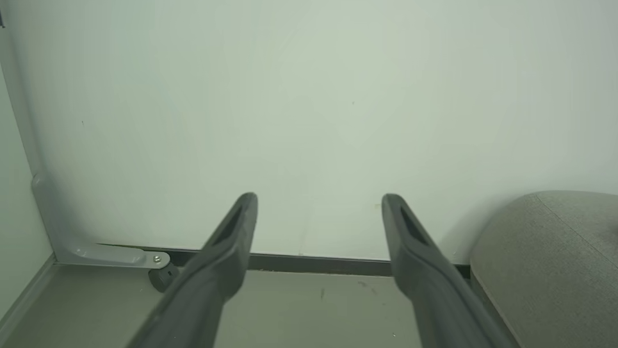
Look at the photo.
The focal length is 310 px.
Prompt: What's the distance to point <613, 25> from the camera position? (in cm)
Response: I'd estimate 52.8 cm.

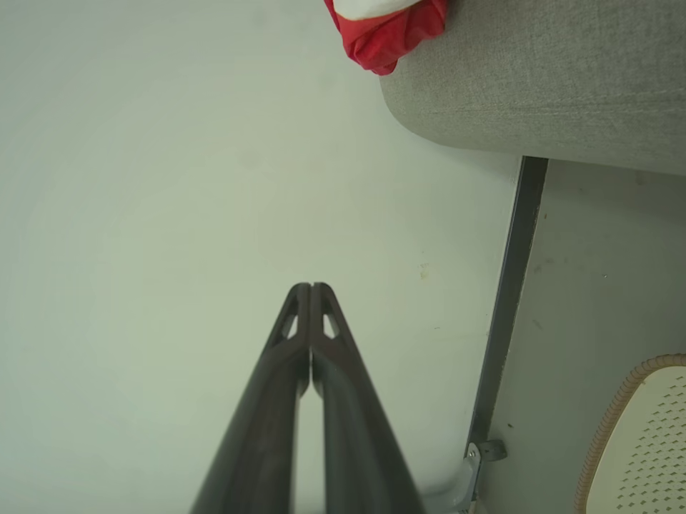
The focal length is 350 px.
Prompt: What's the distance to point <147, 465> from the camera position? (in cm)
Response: I'd estimate 71.6 cm.

